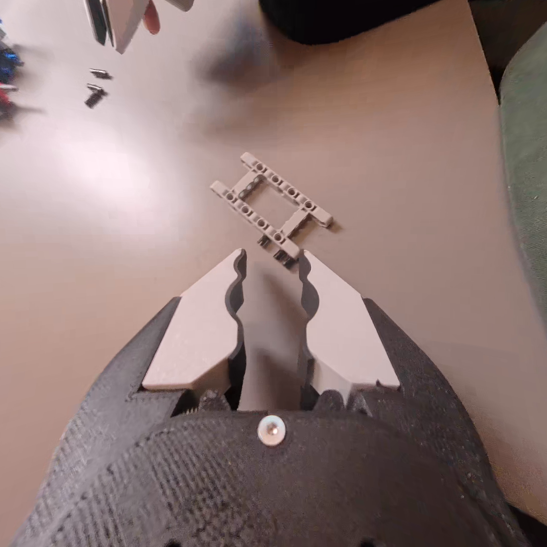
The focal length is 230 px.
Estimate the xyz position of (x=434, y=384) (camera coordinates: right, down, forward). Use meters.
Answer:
(0.045, 0.031, 0.064)

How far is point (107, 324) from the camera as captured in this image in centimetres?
16.5

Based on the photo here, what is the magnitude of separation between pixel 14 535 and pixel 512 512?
0.943 feet

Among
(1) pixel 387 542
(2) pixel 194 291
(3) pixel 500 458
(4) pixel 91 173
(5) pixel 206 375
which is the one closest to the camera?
(1) pixel 387 542

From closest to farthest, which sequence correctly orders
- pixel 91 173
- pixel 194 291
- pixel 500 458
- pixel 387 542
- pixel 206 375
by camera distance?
pixel 387 542 < pixel 206 375 < pixel 194 291 < pixel 500 458 < pixel 91 173

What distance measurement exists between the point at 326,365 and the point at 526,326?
15.9 centimetres

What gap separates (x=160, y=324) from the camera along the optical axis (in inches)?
3.21

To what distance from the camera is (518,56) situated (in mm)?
166

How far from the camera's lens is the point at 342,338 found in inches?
3.02

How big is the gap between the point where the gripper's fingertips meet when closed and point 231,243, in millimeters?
37

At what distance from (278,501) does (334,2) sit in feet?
0.99

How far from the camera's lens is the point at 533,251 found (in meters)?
0.15

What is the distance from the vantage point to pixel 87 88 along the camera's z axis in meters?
0.21

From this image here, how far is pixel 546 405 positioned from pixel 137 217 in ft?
0.97

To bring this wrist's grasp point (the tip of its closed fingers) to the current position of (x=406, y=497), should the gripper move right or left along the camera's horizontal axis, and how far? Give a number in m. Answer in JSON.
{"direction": "right", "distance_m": 0.024}

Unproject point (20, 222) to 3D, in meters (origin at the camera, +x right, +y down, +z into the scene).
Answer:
(-0.209, -0.042, 0.190)

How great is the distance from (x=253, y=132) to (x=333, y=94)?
74 millimetres

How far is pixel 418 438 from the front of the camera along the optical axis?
52mm

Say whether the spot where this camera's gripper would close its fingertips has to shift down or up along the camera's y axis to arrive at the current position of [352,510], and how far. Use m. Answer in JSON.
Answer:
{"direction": "down", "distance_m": 0.056}

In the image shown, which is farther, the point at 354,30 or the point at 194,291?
the point at 354,30

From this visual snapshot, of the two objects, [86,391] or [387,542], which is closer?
[387,542]

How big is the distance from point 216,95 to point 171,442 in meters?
0.25

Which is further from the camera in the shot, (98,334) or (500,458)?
(98,334)

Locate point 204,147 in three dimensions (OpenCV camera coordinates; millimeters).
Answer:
(-57, -104, 191)

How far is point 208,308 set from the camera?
0.289 ft

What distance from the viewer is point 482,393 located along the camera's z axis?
0.448 ft

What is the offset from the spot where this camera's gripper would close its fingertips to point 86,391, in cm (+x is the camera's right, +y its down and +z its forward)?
(-12.8, 9.4, 0.4)
